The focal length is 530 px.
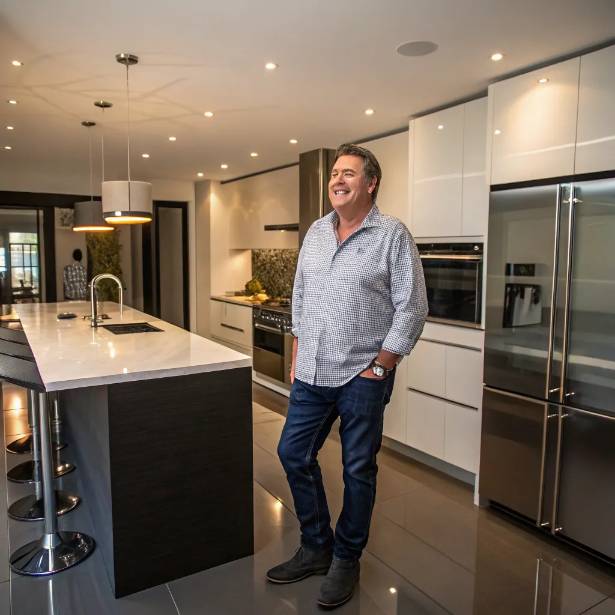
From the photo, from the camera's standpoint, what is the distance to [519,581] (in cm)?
225

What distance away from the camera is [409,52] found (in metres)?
2.58

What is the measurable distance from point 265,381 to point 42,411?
357 centimetres

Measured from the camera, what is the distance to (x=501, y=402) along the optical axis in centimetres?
284

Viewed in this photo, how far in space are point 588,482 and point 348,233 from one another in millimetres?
1612

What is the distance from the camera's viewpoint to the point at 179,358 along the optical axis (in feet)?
7.47

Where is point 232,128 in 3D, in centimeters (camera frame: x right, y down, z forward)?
(-59, -140, 416)

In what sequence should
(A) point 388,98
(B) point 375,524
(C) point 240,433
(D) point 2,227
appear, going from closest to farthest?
(C) point 240,433 < (B) point 375,524 < (A) point 388,98 < (D) point 2,227

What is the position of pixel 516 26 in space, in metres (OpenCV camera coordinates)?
(0.89, -1.20, 2.27)

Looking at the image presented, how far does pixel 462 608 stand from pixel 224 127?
3500 millimetres

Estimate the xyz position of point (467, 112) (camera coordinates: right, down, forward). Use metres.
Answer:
(0.96, -1.17, 3.18)

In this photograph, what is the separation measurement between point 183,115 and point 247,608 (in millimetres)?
3113

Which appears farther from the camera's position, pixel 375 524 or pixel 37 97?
pixel 37 97

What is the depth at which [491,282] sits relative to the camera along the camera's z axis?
2885 mm

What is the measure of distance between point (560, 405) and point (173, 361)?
1.82 metres

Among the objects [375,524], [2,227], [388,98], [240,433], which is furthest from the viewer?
[2,227]

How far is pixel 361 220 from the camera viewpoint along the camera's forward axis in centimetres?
207

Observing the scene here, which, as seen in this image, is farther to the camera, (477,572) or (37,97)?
(37,97)

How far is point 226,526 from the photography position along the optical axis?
2281 millimetres

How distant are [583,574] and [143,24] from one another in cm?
307

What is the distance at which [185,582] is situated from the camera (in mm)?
2150

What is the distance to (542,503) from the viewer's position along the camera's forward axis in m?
2.63
